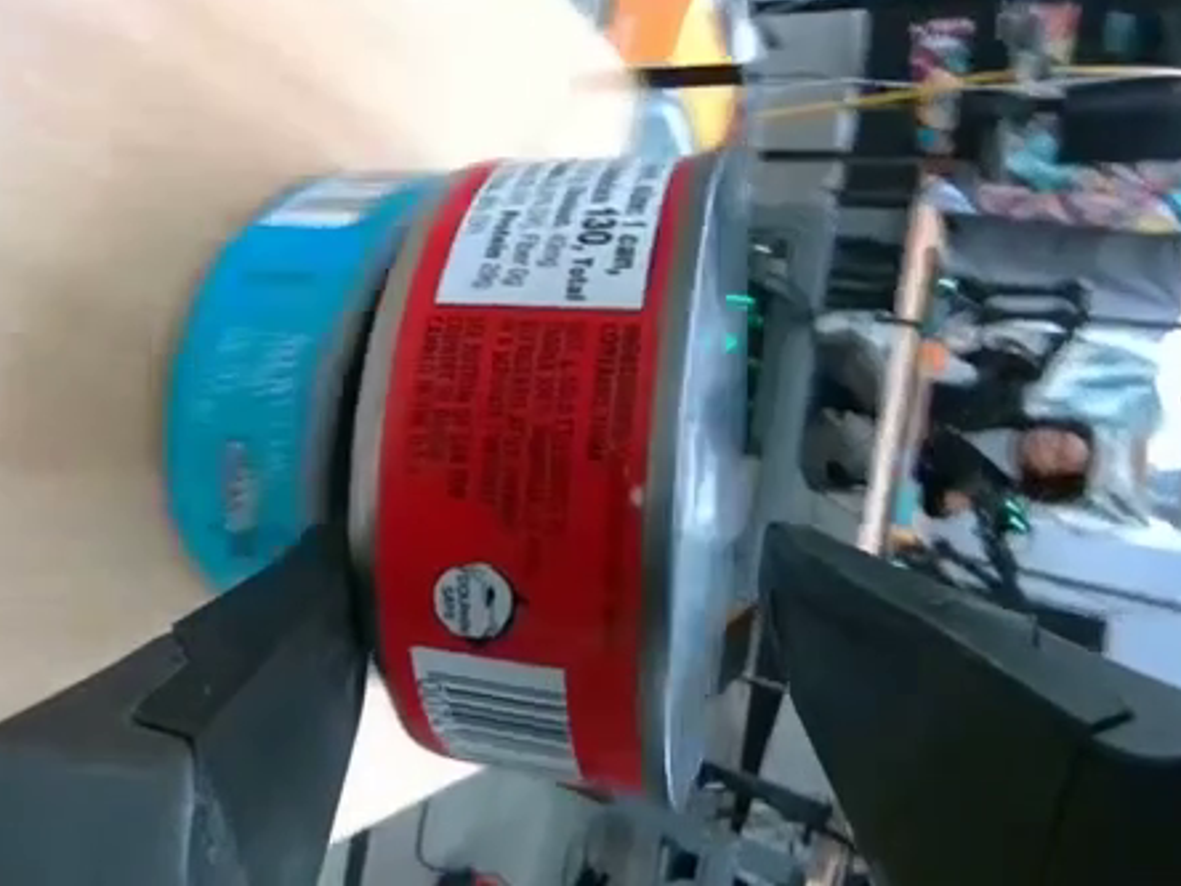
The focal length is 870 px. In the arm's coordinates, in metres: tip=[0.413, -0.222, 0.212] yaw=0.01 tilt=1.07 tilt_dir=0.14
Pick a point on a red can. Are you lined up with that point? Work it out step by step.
Red can: at (533, 461)
Going straight down, the gripper lands at: (297, 495)
Gap right in the picture ≈ -0.010 m (as if seen from straight overhead; perspective puts the point's pixel right of the landing spot)
Gap up in the picture ≈ 0.015 m
Picture right, in the arm's axes = (cos(yaw), sin(yaw)) = (cos(0.01), sin(0.01)) = (1.000, 0.010)
Picture up, in the arm's axes = (-sin(yaw), cos(yaw)) = (-0.010, 1.000)
Move = gap right × picture right + gap up × picture up = -0.010 × (1.000, 0.010) + 0.015 × (-0.010, 1.000) = (-0.010, 0.015) m
New position = tip + move = (0.413, -0.222) + (-0.010, 0.015) = (0.403, -0.207) m
Distance to move = √((-0.010)² + 0.015²) = 0.018 m
Lined up (within 0.02 m)? 0.018 < 0.02, so yes
